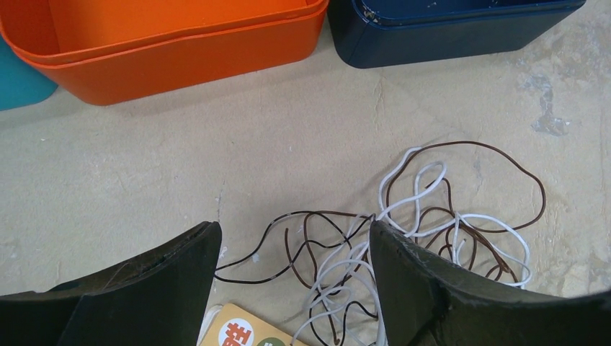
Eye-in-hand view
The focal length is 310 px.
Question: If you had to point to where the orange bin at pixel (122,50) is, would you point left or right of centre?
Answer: Left

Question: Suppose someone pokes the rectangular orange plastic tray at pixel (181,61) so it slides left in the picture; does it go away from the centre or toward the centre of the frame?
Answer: Away from the centre

